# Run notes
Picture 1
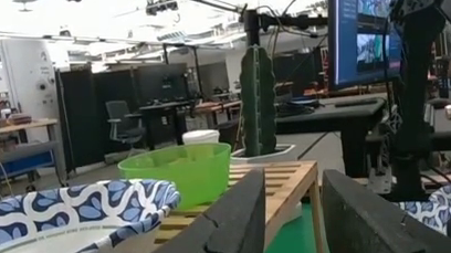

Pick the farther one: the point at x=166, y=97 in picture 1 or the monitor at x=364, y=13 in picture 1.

the point at x=166, y=97 in picture 1

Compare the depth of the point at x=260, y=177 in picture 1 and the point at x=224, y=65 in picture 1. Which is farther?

the point at x=224, y=65 in picture 1

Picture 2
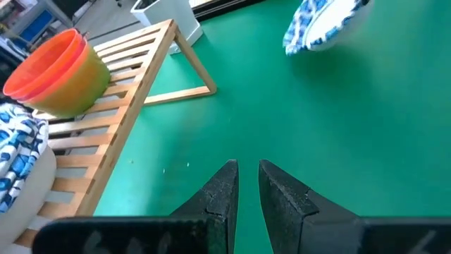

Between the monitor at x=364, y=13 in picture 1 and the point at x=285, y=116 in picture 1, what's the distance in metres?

approximately 0.45 meters

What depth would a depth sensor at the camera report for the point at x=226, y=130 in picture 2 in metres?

approximately 0.41 meters

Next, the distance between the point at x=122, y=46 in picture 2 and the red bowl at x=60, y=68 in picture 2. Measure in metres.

approximately 0.14 meters

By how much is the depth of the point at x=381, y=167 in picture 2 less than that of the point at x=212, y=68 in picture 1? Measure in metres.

5.27 meters

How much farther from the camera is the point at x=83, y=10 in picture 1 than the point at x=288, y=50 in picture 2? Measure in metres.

5.34 meters

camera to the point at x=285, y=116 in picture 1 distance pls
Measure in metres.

approximately 1.32 meters

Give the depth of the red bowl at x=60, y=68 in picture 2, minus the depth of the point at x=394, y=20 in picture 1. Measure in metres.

-0.29 meters

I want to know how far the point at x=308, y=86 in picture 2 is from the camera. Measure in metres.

approximately 0.39 meters

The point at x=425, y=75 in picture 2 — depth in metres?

approximately 0.32 meters

